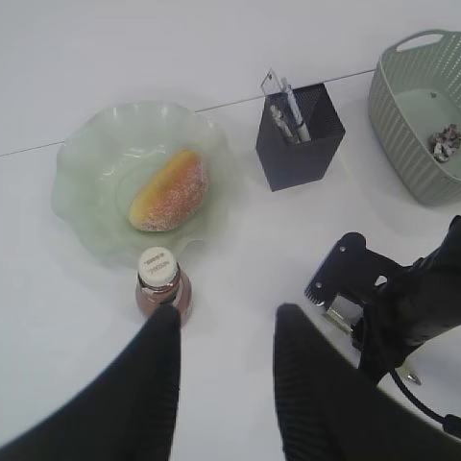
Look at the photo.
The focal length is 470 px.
Operator: how much left or right till im lined up with the pen holder at column 299, row 148
I need it in m.
Robot: Right: 0.083 metres
Operator: Can you confirm the coffee at column 162, row 289 lies to the right of the end effector?
Robot: No
Operator: What is the lateral distance, with direction, from the gripper tips to the bread at column 168, row 188? I need it in m.
Robot: Left: 0.063 metres
Operator: How much reach is still needed along the approach axis to get level with the pen holder at column 299, row 148? I need it in m.
Robot: Approximately 0.413 metres
